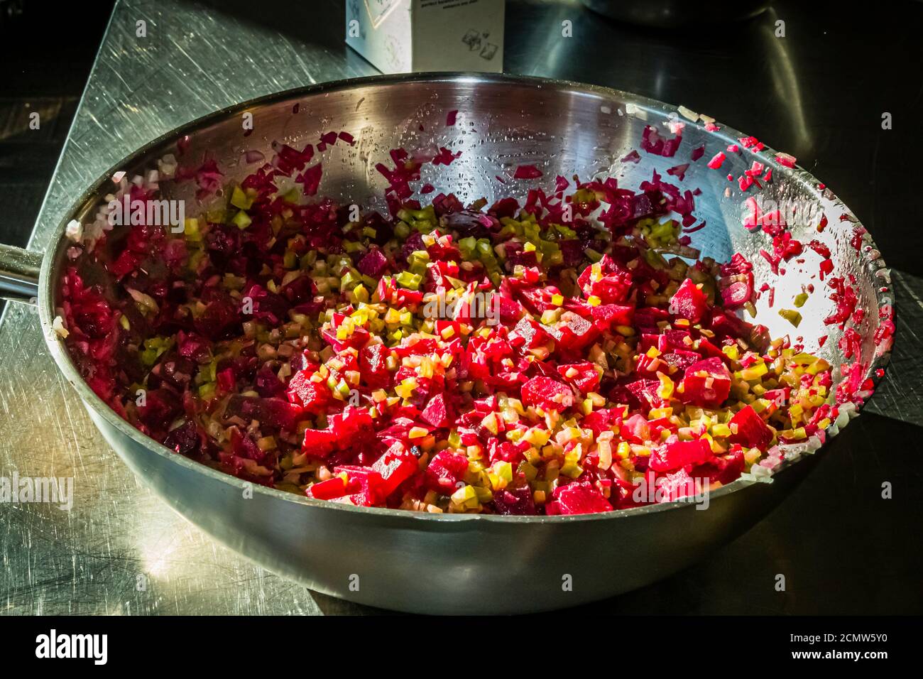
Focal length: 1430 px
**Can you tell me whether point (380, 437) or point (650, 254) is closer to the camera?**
I'd say point (380, 437).

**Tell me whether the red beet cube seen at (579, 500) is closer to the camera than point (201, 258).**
yep

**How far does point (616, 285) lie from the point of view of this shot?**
The depth is 59.3 centimetres.

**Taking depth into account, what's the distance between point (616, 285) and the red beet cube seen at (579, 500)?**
I get 12.4 centimetres.

